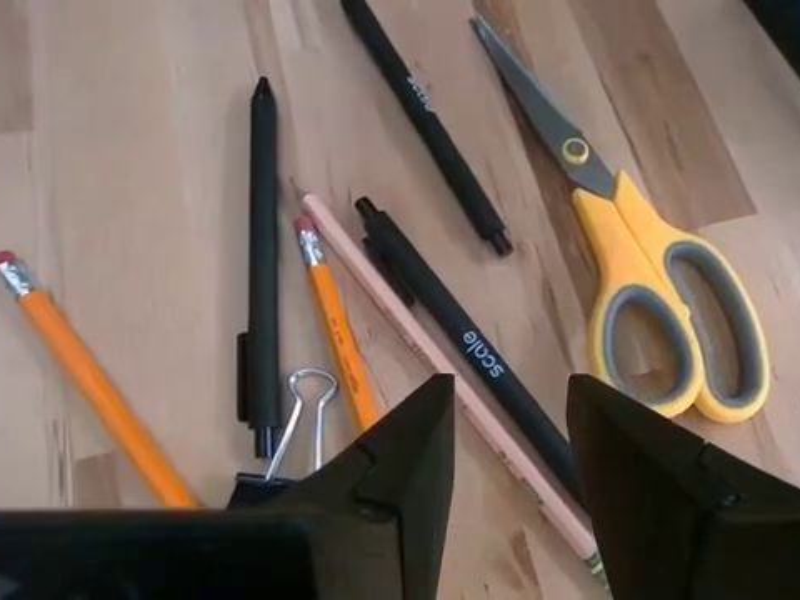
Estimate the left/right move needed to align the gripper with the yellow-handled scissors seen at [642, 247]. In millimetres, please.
Right 53 mm
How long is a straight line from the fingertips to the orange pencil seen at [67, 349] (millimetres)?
150 mm
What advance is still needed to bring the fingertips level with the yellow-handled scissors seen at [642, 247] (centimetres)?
9.6 cm
